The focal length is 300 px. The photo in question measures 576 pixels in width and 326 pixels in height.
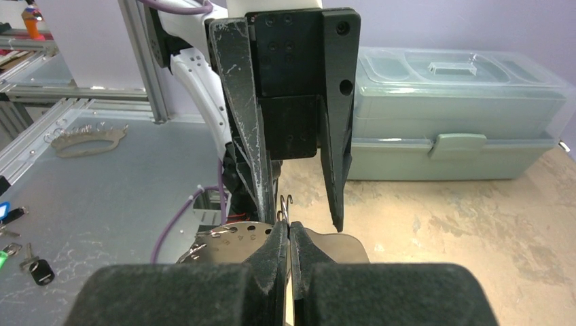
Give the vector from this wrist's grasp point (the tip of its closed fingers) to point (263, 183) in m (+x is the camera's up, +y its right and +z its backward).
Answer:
(0.017, -0.015, -0.013)

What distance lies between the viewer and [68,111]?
74.4cm

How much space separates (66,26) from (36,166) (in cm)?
40.6

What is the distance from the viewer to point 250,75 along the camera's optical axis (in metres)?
0.168

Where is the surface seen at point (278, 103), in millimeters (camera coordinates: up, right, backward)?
(42, -10, -198)

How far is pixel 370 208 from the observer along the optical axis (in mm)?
565

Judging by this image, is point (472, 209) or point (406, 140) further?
point (472, 209)

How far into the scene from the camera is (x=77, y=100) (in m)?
0.794

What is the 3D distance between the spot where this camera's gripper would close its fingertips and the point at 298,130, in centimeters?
8.1

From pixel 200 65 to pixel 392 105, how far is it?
0.327 m

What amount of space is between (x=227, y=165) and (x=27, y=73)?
98.6 centimetres

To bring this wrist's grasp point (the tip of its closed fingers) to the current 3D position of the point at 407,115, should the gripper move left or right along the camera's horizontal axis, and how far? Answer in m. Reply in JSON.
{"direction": "right", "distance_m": 0.198}

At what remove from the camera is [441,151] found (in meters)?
0.537

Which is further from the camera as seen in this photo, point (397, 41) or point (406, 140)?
point (397, 41)

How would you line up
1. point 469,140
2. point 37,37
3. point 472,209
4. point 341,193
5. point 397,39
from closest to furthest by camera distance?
point 341,193, point 469,140, point 472,209, point 397,39, point 37,37

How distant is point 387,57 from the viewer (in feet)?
1.861

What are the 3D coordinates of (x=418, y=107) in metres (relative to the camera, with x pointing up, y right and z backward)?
(0.101, 0.213, -0.500)

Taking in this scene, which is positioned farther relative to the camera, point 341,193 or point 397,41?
point 397,41

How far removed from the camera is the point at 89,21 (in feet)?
2.431

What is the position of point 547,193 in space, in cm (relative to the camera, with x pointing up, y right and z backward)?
(-5.7, 53.7, -61.6)

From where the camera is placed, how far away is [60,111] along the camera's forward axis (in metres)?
0.740

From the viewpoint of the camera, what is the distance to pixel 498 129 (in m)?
0.535

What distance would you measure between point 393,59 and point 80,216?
641 mm

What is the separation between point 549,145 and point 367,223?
382 millimetres

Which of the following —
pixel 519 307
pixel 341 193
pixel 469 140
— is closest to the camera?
pixel 341 193

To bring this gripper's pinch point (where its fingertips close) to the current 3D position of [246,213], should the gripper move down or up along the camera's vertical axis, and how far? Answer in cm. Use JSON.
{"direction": "down", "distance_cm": 5.6}

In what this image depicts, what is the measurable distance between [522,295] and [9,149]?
3.299ft
